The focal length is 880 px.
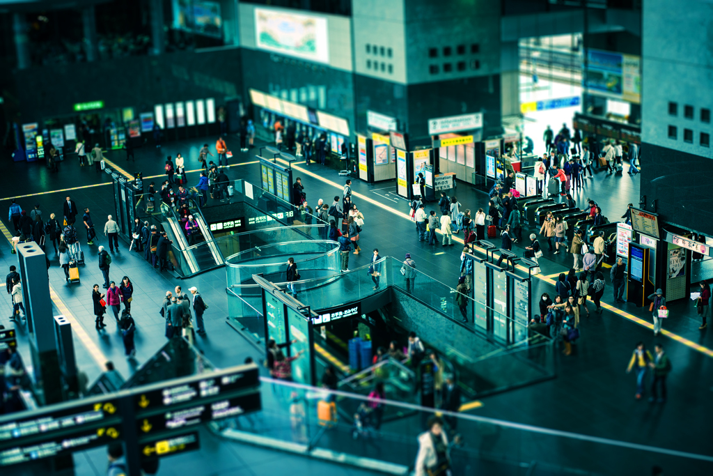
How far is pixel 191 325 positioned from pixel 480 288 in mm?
8256

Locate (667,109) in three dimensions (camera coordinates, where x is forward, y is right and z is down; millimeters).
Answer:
(24250, 8557, -3526)

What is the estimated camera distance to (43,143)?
4784 cm

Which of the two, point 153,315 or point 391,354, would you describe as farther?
point 153,315

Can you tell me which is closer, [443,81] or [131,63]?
[443,81]

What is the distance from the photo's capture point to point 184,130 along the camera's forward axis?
53625mm

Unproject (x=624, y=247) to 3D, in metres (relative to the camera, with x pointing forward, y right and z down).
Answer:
(27.66, 8.43, 0.31)

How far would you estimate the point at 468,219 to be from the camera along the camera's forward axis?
32.0 m

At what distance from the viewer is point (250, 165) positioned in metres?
44.0

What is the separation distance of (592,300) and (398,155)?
14.0 metres

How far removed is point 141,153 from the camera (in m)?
49.1

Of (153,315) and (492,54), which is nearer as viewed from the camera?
(153,315)

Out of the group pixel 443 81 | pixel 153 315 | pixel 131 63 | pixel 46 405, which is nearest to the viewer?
pixel 46 405

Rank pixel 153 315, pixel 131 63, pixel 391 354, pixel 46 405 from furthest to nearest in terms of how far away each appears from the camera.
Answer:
pixel 131 63, pixel 153 315, pixel 391 354, pixel 46 405

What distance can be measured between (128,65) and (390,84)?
1741 centimetres

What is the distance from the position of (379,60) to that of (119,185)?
16.2 m

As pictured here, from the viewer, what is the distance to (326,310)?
2664 cm

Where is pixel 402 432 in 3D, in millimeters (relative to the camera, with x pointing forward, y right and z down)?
(17234, 906, 3800)

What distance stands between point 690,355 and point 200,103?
3830 centimetres

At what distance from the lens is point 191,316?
25000mm

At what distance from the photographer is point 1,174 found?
44594 millimetres

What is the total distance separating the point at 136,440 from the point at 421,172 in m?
23.6

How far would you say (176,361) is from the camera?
18.1 meters
